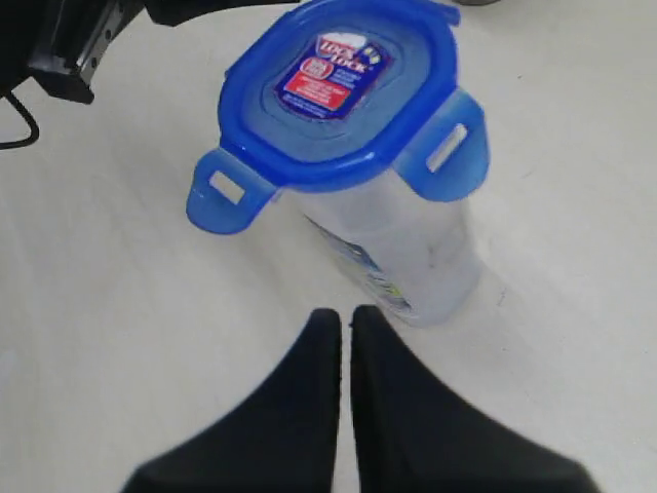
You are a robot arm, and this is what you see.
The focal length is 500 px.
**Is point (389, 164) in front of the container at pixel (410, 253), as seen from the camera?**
yes

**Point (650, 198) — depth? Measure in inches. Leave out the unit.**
12.0

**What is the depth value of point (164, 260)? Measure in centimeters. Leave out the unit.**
40.7

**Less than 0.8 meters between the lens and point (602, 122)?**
yes

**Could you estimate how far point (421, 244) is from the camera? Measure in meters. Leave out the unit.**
0.214

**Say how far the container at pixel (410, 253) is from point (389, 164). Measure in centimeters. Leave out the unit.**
6.8

